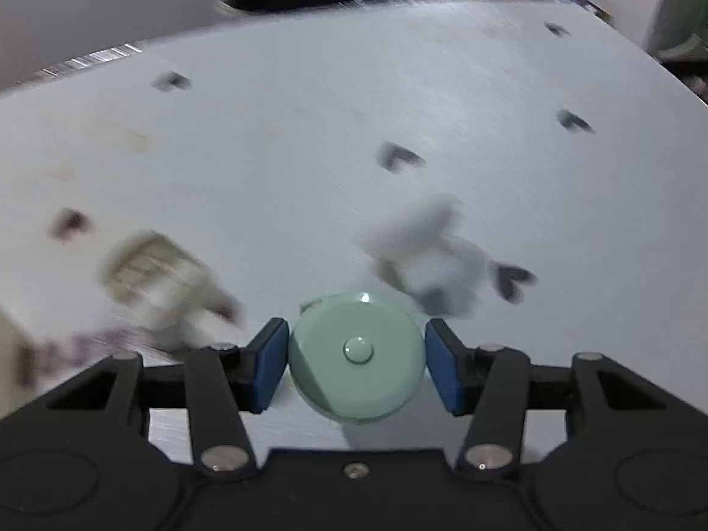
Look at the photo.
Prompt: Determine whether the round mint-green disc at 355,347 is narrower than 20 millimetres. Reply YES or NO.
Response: NO

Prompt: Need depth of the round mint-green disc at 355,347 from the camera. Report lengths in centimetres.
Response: Roughly 12.4 centimetres.

